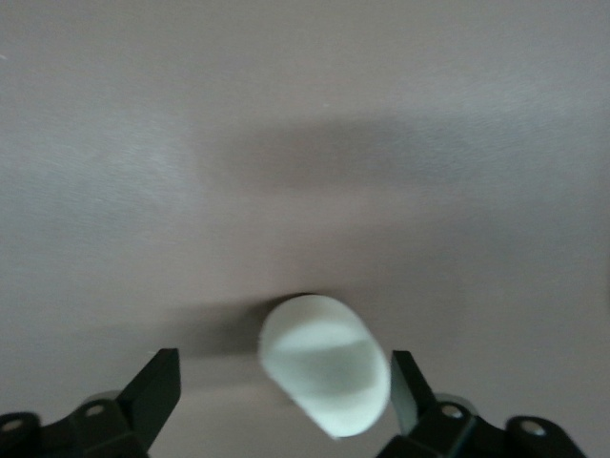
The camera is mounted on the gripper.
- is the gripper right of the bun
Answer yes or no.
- No
